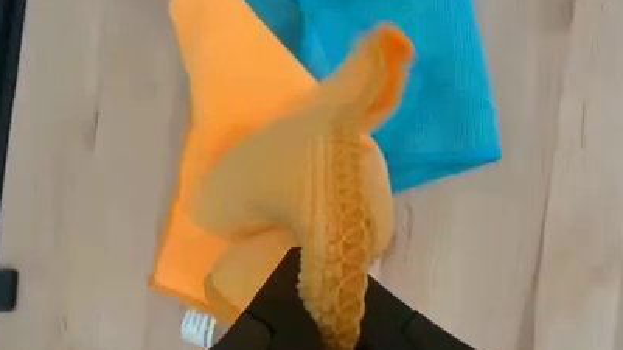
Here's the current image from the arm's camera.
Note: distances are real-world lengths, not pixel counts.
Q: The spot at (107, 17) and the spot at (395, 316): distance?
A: ~29 cm
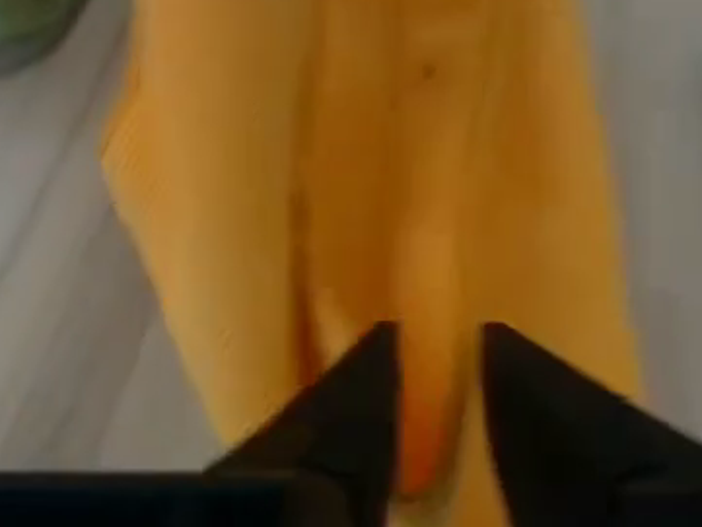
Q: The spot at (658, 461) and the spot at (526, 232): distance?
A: ~10 cm
